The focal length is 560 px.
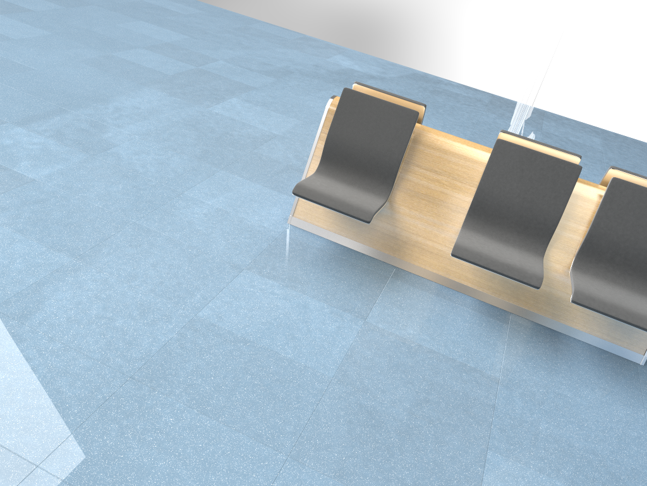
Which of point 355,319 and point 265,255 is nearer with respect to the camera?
point 355,319

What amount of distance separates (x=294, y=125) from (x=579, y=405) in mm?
3456

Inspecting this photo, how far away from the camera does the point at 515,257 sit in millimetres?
3117

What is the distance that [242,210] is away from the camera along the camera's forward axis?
370cm

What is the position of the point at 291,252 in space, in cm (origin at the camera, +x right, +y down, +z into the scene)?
(-19, 6, 340)

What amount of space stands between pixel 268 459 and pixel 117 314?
40.4 inches

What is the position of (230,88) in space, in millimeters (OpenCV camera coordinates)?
(-953, -1580, 5730)

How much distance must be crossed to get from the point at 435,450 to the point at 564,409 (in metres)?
0.81

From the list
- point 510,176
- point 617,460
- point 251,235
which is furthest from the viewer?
point 251,235

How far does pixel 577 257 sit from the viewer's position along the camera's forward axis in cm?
319

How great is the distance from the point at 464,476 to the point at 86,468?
1.45 m

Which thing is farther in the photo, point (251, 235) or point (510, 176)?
point (251, 235)

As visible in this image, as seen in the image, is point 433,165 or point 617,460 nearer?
point 617,460

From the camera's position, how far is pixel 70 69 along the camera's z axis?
5208mm

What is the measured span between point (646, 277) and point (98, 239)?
3.04 metres

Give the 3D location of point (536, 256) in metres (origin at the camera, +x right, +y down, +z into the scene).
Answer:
(1.22, 0.08, 3.21)

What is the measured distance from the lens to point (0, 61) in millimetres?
4997

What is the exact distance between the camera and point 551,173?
3156mm

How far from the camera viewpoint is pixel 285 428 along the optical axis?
229cm

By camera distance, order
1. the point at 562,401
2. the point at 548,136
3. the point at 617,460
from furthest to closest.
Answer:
the point at 548,136
the point at 562,401
the point at 617,460

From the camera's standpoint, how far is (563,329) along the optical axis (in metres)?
3.29

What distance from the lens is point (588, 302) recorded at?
288 cm

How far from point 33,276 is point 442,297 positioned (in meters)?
2.21
